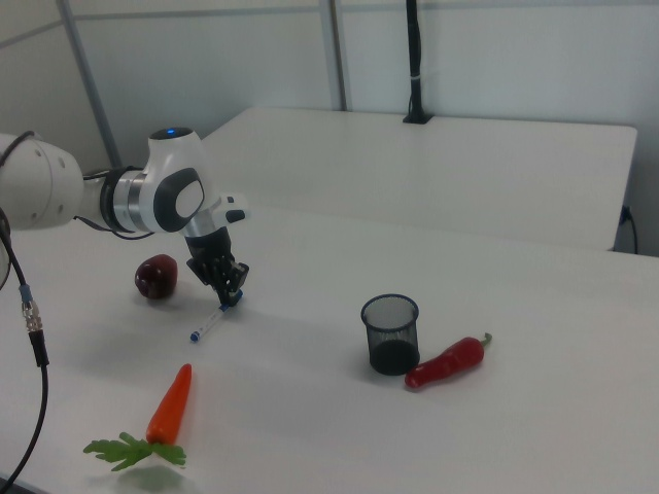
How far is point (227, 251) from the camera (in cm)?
111.0
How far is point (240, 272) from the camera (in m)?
1.112
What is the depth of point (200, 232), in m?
1.058
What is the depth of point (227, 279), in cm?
114.8
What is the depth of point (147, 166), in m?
0.958
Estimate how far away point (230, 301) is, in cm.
117.7
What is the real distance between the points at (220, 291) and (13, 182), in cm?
55.2
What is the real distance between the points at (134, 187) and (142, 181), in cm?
1.5
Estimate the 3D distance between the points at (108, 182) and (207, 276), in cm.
27.3
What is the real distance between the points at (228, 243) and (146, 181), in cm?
21.8
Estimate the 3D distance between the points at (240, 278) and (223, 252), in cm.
5.5
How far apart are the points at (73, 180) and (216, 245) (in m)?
0.366
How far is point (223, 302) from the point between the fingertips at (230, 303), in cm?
1.2
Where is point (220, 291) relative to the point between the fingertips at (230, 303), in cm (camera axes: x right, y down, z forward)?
-1.5, -2.3, -1.6
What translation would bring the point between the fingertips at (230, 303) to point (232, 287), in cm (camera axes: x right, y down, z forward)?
1.3, -3.3, -5.5
